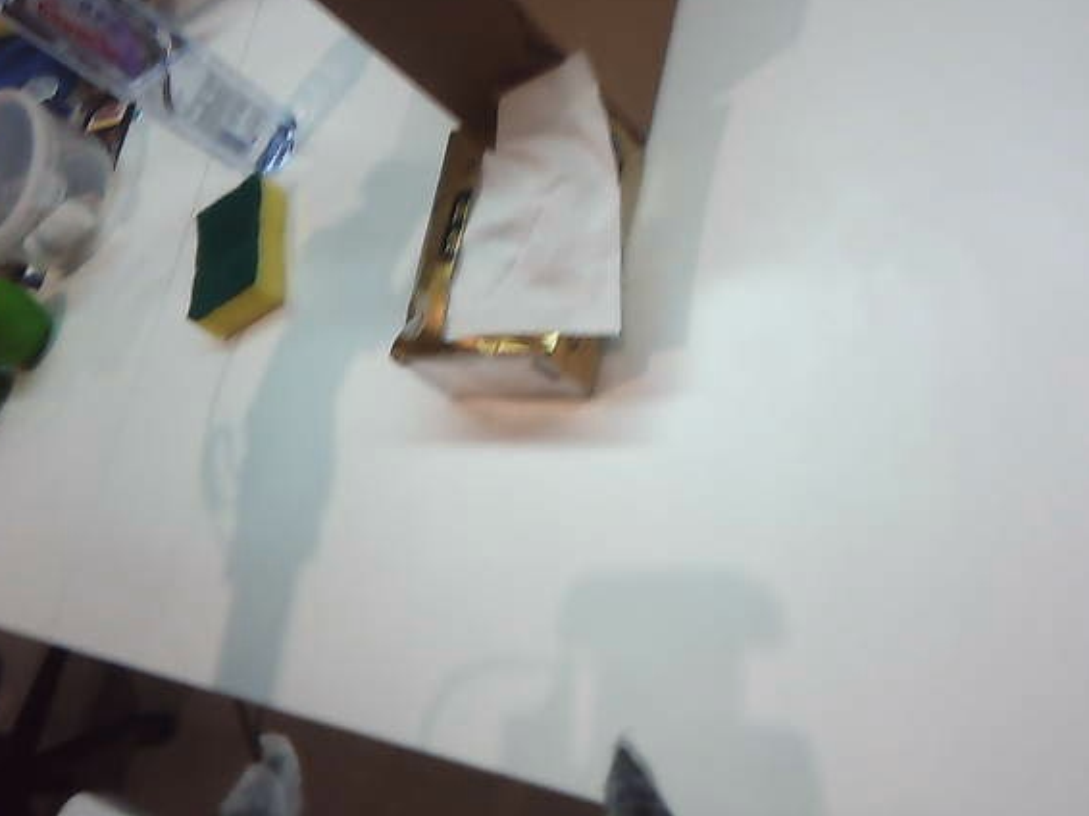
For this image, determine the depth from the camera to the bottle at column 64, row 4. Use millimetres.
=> 557 mm
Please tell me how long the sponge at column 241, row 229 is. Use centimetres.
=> 11.7 cm
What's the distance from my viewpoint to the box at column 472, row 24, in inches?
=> 15.9 in
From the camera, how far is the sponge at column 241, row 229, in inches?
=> 25.3 in
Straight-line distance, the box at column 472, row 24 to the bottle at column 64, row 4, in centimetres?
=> 32.2 cm
